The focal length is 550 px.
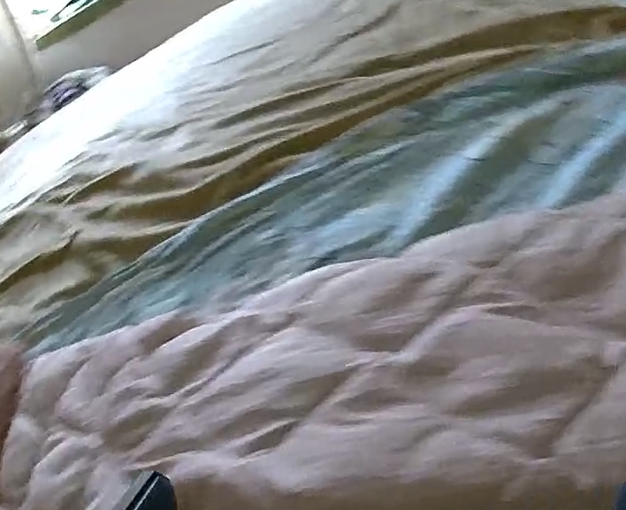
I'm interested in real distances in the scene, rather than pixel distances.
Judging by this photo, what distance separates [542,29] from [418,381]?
44.8 centimetres

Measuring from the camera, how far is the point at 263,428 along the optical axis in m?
0.215

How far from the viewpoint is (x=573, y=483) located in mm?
156

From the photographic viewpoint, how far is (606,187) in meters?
0.293

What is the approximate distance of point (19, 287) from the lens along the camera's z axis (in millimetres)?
600

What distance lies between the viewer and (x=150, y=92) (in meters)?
0.993

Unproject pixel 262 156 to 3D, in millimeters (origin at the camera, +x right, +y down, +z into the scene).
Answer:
(-49, -92, 503)

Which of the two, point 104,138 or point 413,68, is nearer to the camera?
point 413,68

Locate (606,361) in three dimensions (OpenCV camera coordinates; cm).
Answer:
(11.3, 3.9, 18.4)

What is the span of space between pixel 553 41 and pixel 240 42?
0.658 m

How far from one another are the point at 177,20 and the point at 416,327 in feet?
8.586

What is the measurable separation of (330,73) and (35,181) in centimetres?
63.2

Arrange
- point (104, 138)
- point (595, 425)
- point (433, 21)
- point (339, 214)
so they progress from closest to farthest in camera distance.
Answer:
point (595, 425)
point (339, 214)
point (433, 21)
point (104, 138)

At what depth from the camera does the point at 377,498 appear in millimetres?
174

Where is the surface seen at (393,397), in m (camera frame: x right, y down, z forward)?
(0.031, 0.055, 0.205)

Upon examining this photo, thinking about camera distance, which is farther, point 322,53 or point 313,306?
point 322,53

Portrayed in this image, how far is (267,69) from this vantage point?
751 millimetres

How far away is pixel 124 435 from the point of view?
0.906 feet

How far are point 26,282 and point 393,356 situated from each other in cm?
54.2

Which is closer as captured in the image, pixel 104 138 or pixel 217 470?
pixel 217 470

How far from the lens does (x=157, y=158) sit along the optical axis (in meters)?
0.637

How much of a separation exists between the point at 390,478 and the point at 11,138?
2397 millimetres

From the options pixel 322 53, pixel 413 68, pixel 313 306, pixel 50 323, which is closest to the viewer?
pixel 313 306
